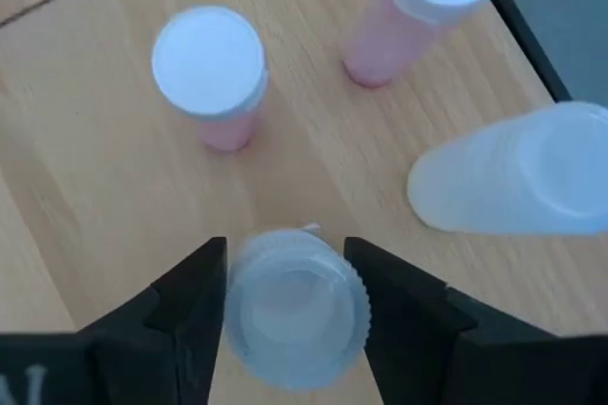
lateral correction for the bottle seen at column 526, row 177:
Right.
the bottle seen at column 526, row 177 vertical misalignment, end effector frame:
Up 1.1 inches.
